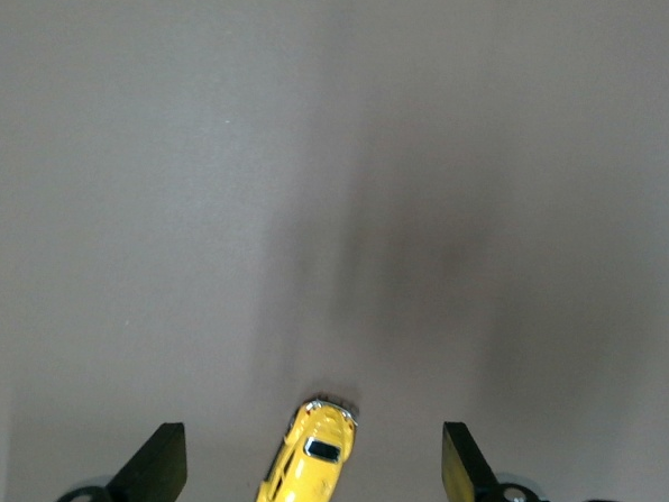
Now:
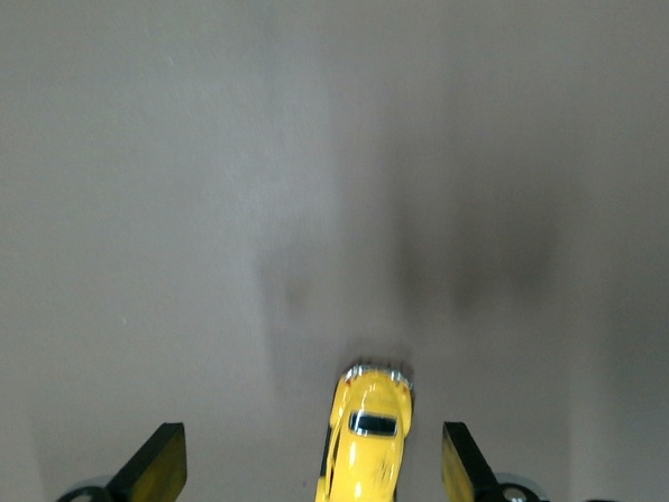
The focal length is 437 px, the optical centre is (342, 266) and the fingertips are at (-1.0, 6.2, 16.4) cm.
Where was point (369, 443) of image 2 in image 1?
[316, 463]
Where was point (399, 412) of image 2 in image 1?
[343, 443]
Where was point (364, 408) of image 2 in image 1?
[316, 434]
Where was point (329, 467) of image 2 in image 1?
[277, 476]
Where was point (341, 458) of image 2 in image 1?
[291, 472]
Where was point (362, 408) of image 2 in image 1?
[315, 434]
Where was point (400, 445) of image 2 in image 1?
[338, 469]
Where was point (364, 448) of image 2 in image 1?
[311, 467]
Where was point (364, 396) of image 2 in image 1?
[318, 425]
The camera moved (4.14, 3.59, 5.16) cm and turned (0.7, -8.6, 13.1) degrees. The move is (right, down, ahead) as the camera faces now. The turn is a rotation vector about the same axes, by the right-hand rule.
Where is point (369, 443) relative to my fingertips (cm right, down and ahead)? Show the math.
In image 1: (316, 463)
Lens distortion: small
Without the rotation = (316, 463) rotated by (-0.7, 8.6, -13.1) degrees = (428, 465)
Shift in x = 428 - 369 = 59 px
Pixels from centre = 428 - 342 = 86 px
Depth = (focal length * move right - pixels from centre * move ahead) / shift = (437 * 4.14 - 86 * 5.16) / 59 = (1809.18 - 443.76) / 59 = 1365.42 / 59 = 23.1 cm
Right of the camera = (x - centre x) * depth / focal length = (369 - 342) * 23.1 / 437 = 1.4 cm
Down from the camera = (y - centre y) * depth / focal length = (443 - 266) * 23.1 / 437 = 9.4 cm
Offset = (right, down, depth) - fingertips = (1.4, 9.4, 23.1) - (-1.0, 6.2, 16.4) = (2.4, 3.2, 6.7) cm
If I closed now, would that point be between the fingertips? no
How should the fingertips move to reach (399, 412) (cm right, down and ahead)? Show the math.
In image 1: (343, 443)
Lens distortion: small
Without the rotation = (343, 443) rotated by (-0.7, 8.6, -13.1) degrees = (451, 440)
Shift in x = 451 - 399 = 52 px
Pixels from centre = 451 - 342 = 109 px
Depth = (focal length * move right - pixels from centre * move ahead) / shift = (437 * 4.14 - 109 * 5.16) / 52 = (1809.18 - 562.44) / 52 = 1246.74 / 52 = 24.0 cm
Right of the camera = (x - centre x) * depth / focal length = (399 - 342) * 24.0 / 437 = 3.1 cm
Down from the camera = (y - centre y) * depth / focal length = (412 - 266) * 24.0 / 437 = 8.0 cm
Offset = (right, down, depth) - fingertips = (3.1, 8.0, 24.0) - (-1.0, 6.2, 16.4) = (4.1, 1.8, 7.6) cm
If I closed now, would that point be between the fingertips? no
